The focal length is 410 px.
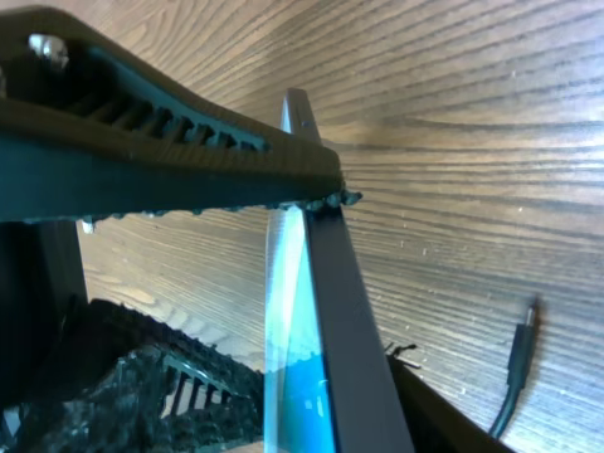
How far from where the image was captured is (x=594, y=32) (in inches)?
6.12

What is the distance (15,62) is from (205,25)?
284 mm

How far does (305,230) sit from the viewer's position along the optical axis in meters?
0.07

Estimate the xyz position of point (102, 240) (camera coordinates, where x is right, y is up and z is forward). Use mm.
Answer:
(-271, -20, 535)

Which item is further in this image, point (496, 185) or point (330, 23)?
point (330, 23)

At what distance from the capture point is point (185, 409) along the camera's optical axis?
11.7 cm

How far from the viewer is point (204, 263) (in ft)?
1.17

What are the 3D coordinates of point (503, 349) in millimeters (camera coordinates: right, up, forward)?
(90, -55, 189)

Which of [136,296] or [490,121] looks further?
[136,296]

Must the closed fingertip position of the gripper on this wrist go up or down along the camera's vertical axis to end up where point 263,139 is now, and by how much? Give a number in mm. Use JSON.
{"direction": "up", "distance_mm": 51}

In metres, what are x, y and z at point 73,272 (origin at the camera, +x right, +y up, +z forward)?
(-0.077, -0.015, 0.131)

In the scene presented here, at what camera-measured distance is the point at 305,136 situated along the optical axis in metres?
0.11

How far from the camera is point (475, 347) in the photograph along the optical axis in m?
0.20

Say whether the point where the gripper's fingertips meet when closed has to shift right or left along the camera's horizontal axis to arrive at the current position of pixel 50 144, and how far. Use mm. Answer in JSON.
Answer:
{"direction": "left", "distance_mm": 27}

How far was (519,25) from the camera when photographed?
17.1cm

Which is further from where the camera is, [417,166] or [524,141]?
[417,166]

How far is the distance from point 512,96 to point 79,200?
17.5 cm

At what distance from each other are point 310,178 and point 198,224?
0.981 ft

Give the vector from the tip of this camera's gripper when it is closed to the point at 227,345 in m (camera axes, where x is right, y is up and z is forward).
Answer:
(-0.057, -0.068, 0.252)

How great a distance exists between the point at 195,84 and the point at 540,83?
258 millimetres

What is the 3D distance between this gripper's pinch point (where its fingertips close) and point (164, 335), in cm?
5.9

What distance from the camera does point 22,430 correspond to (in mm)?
105

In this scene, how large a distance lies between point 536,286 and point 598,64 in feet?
0.28

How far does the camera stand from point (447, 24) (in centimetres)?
19.1

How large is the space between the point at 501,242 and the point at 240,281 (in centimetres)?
19.6

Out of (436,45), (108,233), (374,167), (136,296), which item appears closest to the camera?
(436,45)

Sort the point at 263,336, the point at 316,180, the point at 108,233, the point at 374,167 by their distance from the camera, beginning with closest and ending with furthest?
1. the point at 316,180
2. the point at 374,167
3. the point at 263,336
4. the point at 108,233
